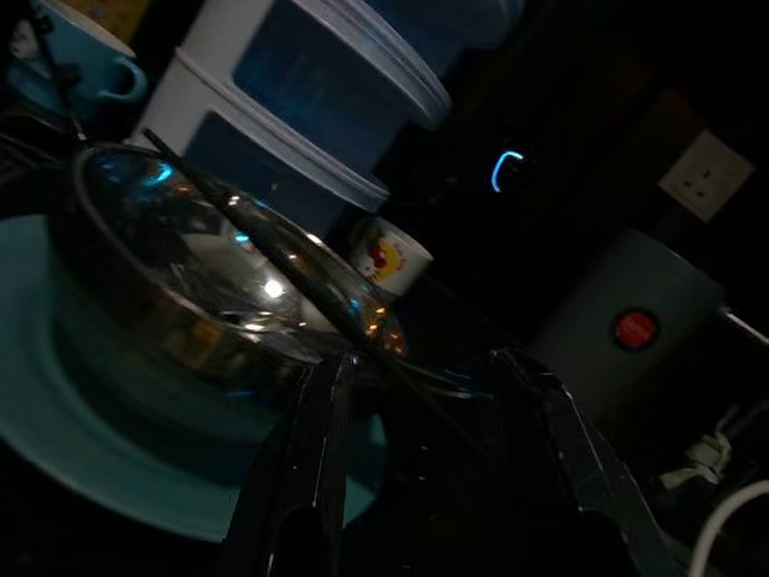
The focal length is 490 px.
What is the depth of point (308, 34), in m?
0.402
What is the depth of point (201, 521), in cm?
15.9
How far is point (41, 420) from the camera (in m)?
0.154
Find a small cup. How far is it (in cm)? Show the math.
Pixel: (388, 257)
Edge pixels: (361, 234), (414, 279)
Apparent span = sqrt((414 - 361)^2 + (279 - 234)^2) = 70 px
Physical span ≈ 8.2 cm
Depth = focal length * physical span / apparent span = 490 * 8.2 / 70 = 57.4 cm
